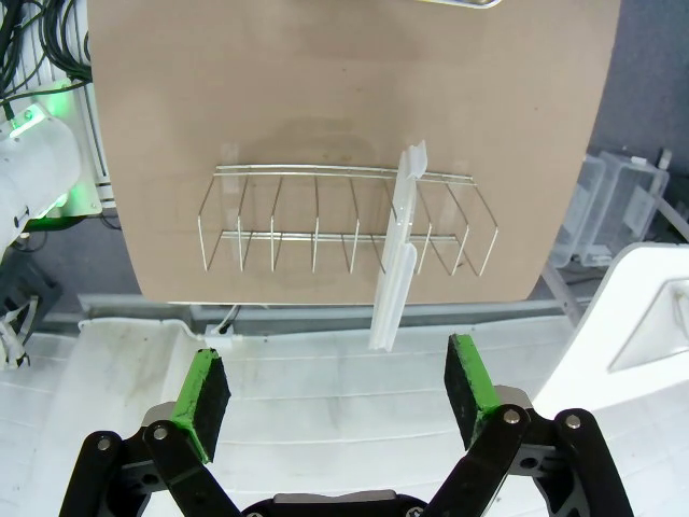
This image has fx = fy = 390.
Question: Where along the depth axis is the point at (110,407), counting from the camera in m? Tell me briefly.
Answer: I'd say 1.34 m.

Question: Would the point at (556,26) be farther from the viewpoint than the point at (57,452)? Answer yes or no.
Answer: No.

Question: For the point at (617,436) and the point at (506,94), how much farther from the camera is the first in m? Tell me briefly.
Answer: It's 0.94 m deeper.

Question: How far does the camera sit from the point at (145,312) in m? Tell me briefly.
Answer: That's 1.73 m.

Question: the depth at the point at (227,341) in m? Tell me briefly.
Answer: The camera is 1.73 m from the point at (227,341).

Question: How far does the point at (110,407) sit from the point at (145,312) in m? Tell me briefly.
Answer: Approximately 0.53 m.

